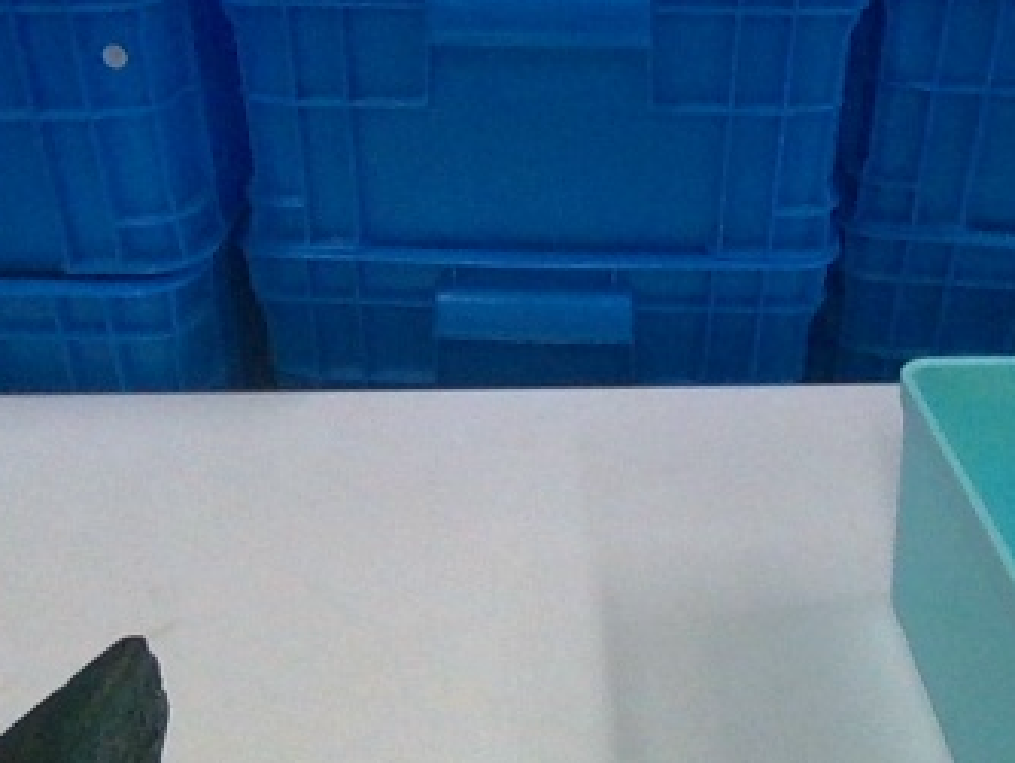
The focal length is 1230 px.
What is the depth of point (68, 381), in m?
0.62
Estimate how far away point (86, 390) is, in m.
0.62
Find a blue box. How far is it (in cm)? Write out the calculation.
Pixel: (612, 86)
Edge pixels: (238, 37), (849, 37)
Apparent span = 849 - 238 = 611 px
Real span ≈ 28.6 cm
Distance = focal length * real span / apparent span = 1230 * 28.6 / 611 = 57.6 cm
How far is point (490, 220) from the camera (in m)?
0.62
